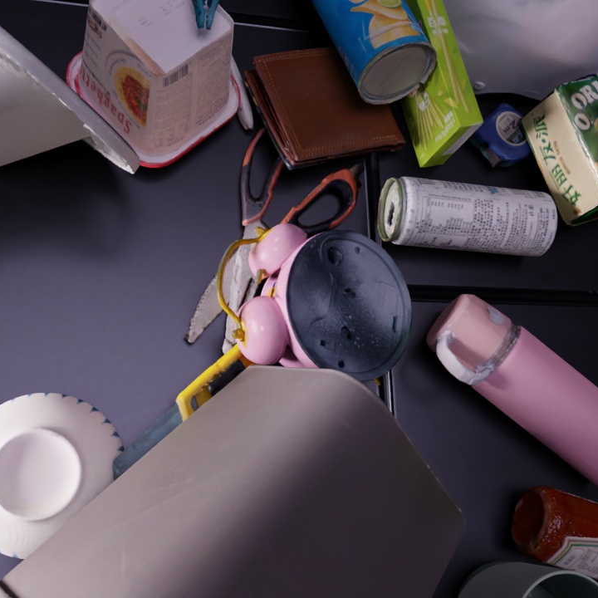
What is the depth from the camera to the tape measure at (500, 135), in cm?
70.8
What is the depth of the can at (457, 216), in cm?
65.9
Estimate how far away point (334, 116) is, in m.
0.640
